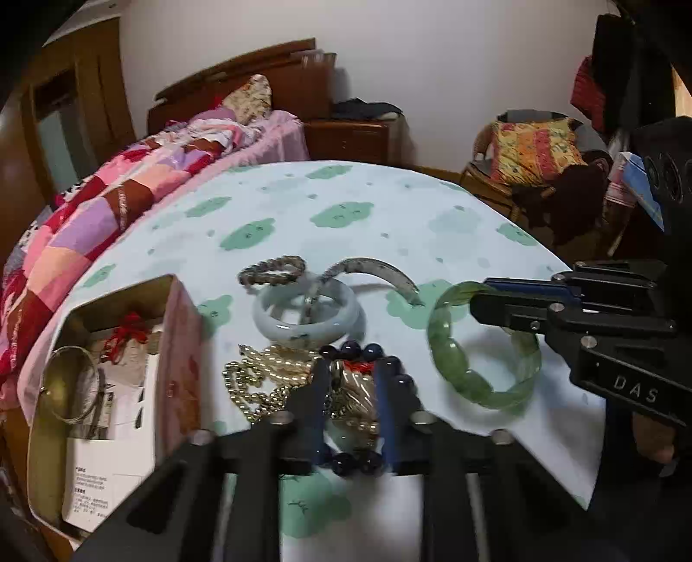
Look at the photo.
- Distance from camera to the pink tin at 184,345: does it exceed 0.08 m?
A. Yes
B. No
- A
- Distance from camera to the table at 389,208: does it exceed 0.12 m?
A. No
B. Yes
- B
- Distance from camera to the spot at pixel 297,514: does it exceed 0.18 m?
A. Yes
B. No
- B
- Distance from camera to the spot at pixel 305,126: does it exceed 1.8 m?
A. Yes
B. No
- B
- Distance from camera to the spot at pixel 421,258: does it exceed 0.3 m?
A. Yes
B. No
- B
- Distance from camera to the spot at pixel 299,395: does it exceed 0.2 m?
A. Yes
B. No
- B
